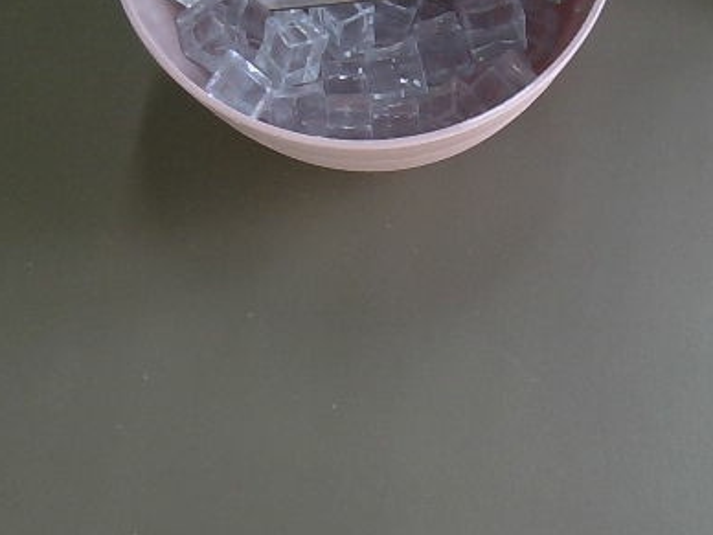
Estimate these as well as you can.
What distance is there between the surface at column 252, row 256 and the surface at column 666, row 331?
A) 0.137 metres B) 0.193 metres C) 0.070 metres D) 0.098 metres
B)
how far the surface at column 609, row 13 from the surface at column 515, row 500
A) 0.704 metres B) 0.243 metres C) 0.413 metres D) 1.198 metres
B)
how far away is the surface at column 252, row 256 from the camera in this shot
A) 0.400 metres B) 2.277 metres C) 0.714 metres D) 1.276 metres
A)
Estimate the camera's range to the surface at column 515, row 500.
A) 0.537 metres B) 0.802 metres C) 0.359 metres
C)
